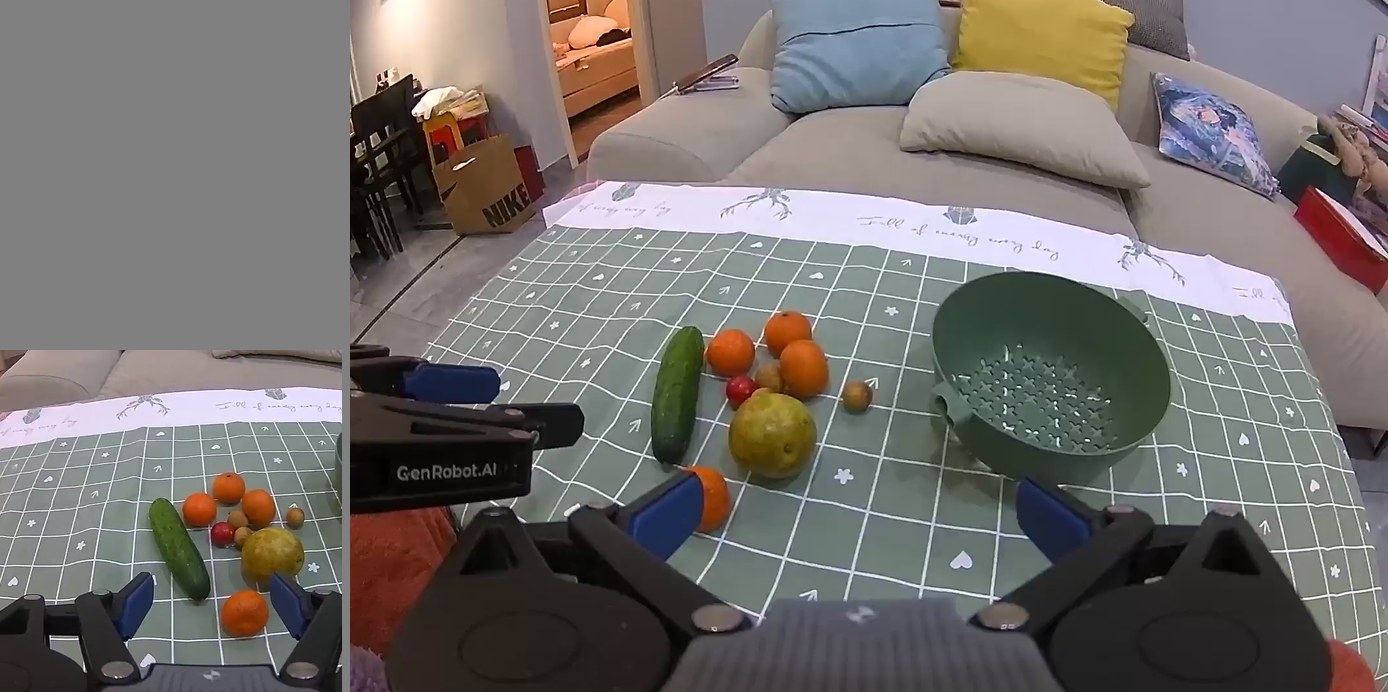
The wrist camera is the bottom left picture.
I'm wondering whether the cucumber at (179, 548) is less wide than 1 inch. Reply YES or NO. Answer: NO.
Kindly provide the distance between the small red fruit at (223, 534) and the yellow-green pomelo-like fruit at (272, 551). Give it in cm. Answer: I get 8.1 centimeters.
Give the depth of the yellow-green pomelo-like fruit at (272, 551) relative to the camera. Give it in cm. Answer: 30.6 centimeters from the camera.
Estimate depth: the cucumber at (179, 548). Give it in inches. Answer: Roughly 13.3 inches.
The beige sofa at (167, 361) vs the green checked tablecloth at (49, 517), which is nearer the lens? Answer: The green checked tablecloth is nearer.
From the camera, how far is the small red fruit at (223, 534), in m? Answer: I'd estimate 0.371 meters.
